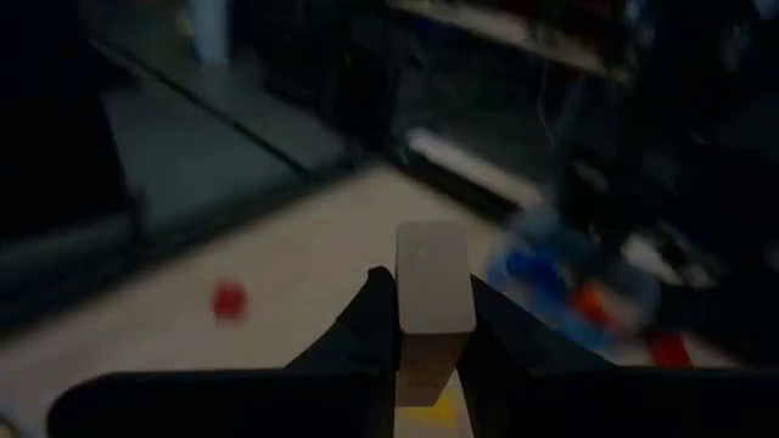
### Quick one: depth of the tan wooden block @ [435, 282]?
[A] 0.082m [B] 0.347m [C] 0.713m [D] 0.169m
[A] 0.082m

### Looking through the gripper camera, what's the vertical distance between the gripper's aim line and the tan wooden block @ [435, 282]?
up by 0.015m

